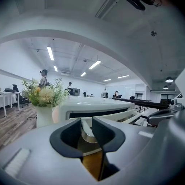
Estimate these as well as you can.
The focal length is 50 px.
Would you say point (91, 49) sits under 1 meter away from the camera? no
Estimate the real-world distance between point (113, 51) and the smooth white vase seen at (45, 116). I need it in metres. 1.66 meters
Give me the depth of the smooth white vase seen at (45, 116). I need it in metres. 0.16 meters
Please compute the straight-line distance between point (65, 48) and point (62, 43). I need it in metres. 0.41 meters
